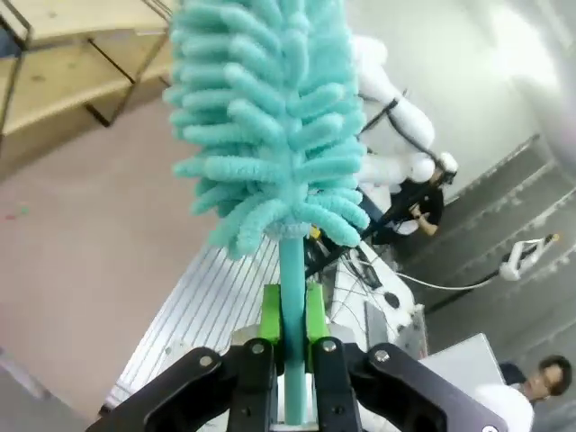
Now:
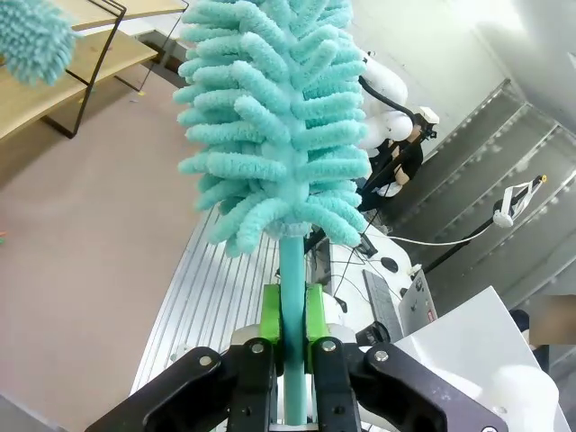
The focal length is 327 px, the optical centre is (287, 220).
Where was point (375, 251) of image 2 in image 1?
[380, 285]
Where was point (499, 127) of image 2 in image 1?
[522, 180]
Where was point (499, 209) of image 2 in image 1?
[505, 261]
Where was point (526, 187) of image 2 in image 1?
[536, 244]
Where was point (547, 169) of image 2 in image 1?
[563, 228]
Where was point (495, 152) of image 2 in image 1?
[515, 205]
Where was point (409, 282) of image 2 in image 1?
[407, 320]
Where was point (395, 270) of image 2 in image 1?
[396, 306]
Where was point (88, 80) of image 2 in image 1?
[134, 77]
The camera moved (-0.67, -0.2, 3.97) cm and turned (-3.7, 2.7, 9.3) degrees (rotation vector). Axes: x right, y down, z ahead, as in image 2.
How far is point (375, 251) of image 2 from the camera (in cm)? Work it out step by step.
Match in image 1: (380, 285)
Lens distortion: small
Without the rotation = (380, 285) rotated by (3.7, -2.7, -9.3) degrees = (370, 248)
Parallax in x = 370 - 375 = -5 px, too small to triangulate
Depth by eye ≈ 139.1 cm
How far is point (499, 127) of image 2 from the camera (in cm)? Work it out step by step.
Match in image 1: (522, 180)
Lens distortion: too large to triangulate
Depth by eye ≈ 321.6 cm
